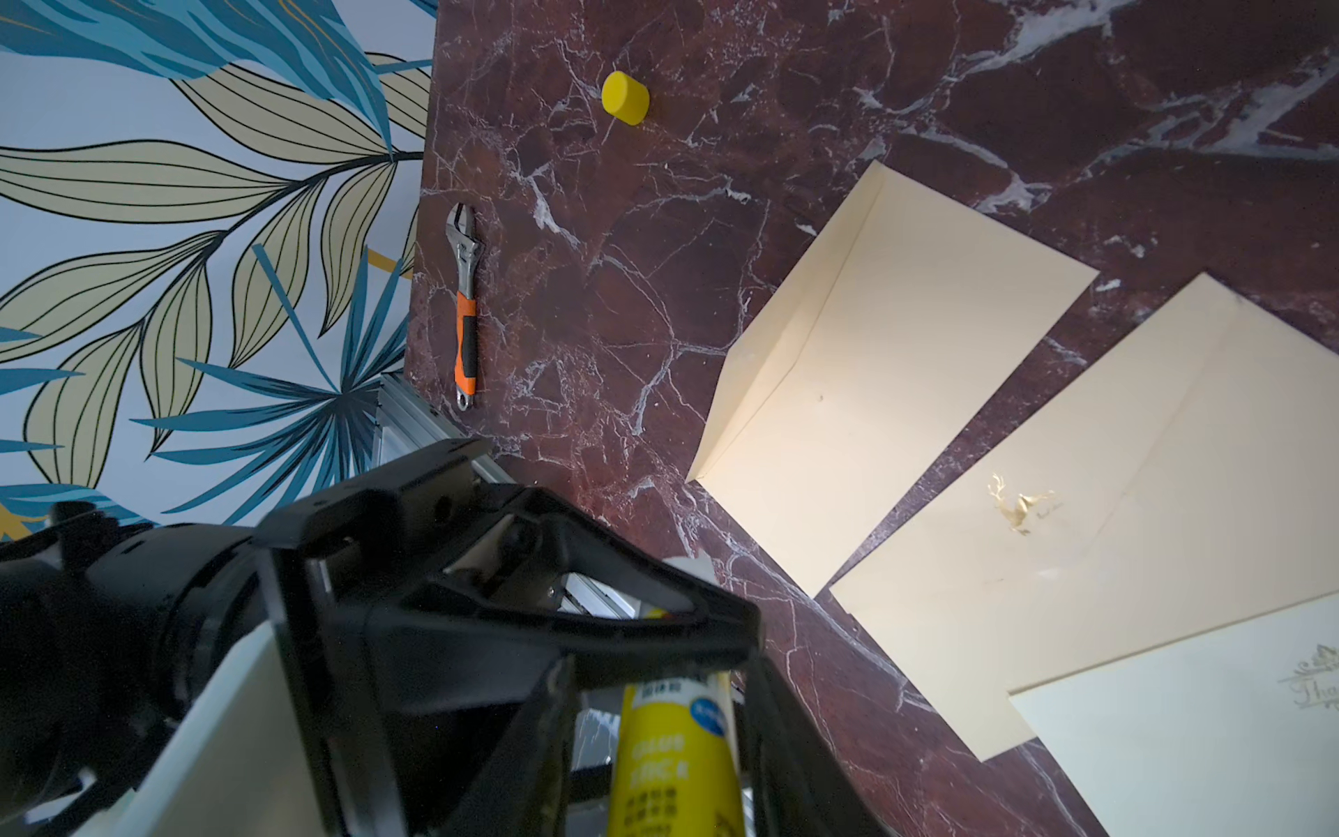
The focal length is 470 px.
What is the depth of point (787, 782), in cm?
6.7
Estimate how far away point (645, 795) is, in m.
0.077
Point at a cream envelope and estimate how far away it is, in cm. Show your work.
Location: (918, 300)
Opposite edges: (781, 285), (954, 435)
Size in the image = sqrt((954 - 781)^2 + (435 - 285)^2) = 229 px
Real size ≈ 12.6 cm
Distance = focal length * real size / size in the image = 470 * 12.6 / 229 = 25.9 cm
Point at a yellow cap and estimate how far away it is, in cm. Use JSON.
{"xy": [625, 97], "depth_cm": 32.5}
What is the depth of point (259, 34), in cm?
44.3
